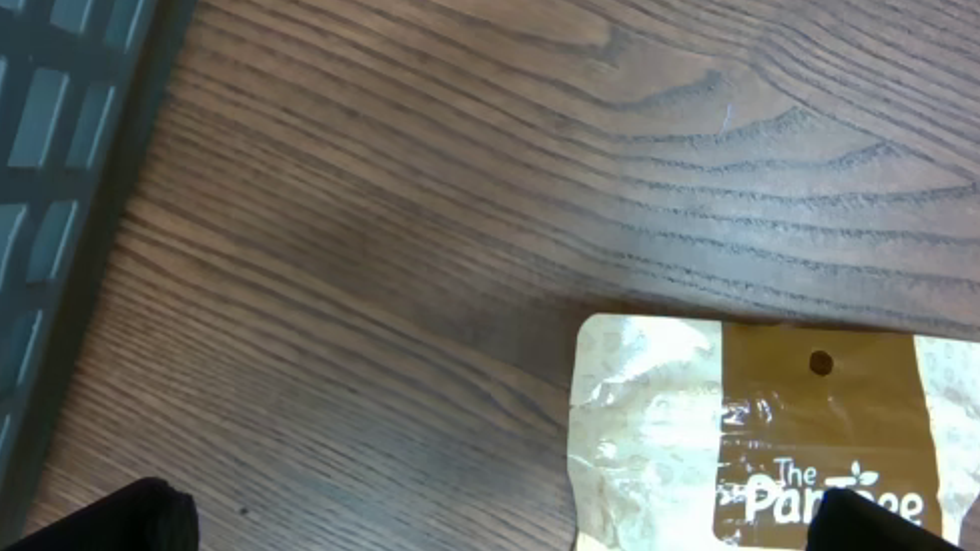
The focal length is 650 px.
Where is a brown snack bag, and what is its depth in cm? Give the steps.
Pixel: (738, 417)
Endpoints: (571, 478), (971, 505)
Span in pixels = √((971 - 571)² + (505 - 478)²) = 401 px
Physical span ≈ 12.5 cm
Distance from the camera = focal length · physical span / span in pixels = 650 · 12.5 / 401 = 20.3 cm
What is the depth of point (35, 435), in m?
0.245
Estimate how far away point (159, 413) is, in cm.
25.1
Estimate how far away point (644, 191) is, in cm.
22.6
